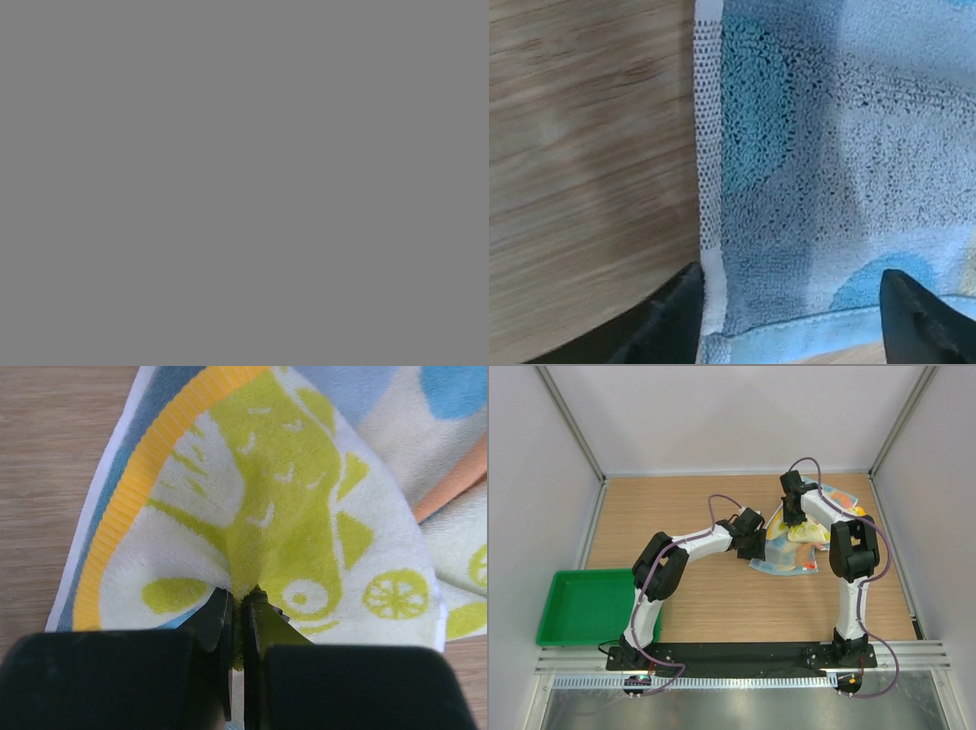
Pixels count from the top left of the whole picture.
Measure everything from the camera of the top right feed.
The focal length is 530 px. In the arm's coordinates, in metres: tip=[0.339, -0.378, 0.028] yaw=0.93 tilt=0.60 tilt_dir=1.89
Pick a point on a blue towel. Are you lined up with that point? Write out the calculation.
Blue towel: at (914, 131)
Spot straight below the gripper: (784, 263)
Offset right in the image ≈ 0.038 m
Offset up in the image ≈ 0.038 m
Image right, in the arm's axes = (cos(yaw), sin(yaw)) = (cos(0.93), sin(0.93)) = (0.598, 0.802)
Image up, in the arm's axes = (-sin(yaw), cos(yaw)) = (-0.802, 0.598)
Move = offset right × image right + offset up × image up = 0.038 × (0.598, 0.802) + 0.038 × (-0.802, 0.598) = (-0.008, 0.053) m
Target = tip + move = (0.339, -0.378) + (-0.008, 0.053) = (0.331, -0.325) m
Length of the move = √((-0.008)² + 0.053²) = 0.054 m
Lined up (within 0.02 m)? 0.054 ≥ 0.02, so no
